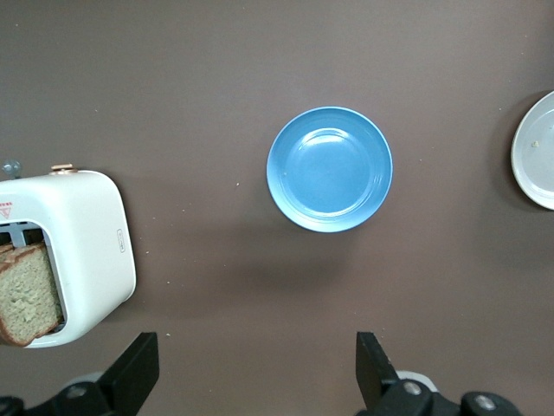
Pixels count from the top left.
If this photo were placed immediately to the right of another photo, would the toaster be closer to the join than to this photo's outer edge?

yes

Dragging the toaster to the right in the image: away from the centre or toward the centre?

toward the centre

